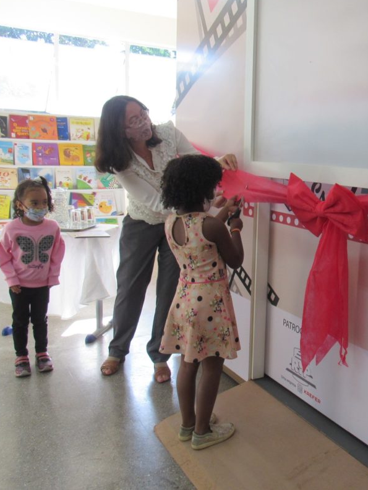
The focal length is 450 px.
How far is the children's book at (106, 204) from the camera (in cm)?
471.1
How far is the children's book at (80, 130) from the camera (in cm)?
474.2
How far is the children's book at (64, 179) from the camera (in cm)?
464.5
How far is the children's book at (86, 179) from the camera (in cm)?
472.7
